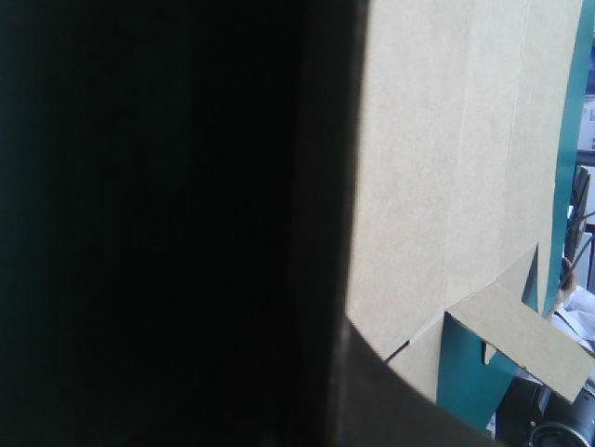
> The point at [165, 428] and the point at [256, 321]: which is further from the camera?
The point at [256, 321].
> what is distance between the point at [165, 428] and the point at [256, 321]
Report lengths in centimetres.
3.6 cm.
> Check whether the point at [382, 389] lies at a greater depth than the point at [476, 345]. (Y/N)
N.
> How far is the point at [362, 354] from where the picture was taken? Report lengths in centimetres.
8.3 cm.
> i need the depth for the point at [242, 382]
Report lengths in centimetres.
7.6 cm.
> Depth of the point at [218, 399] from the viewer? Report lengths in centimetres.
7.1 cm.
> Estimate the distance that separates the point at [362, 354] and the point at [218, 399]. Report lengths in centimetres.
2.7 cm.
> Taking depth into account, what's the distance between the point at [476, 345] and the point at [242, 382]? Report lengths in centimetres.
35.7 cm.
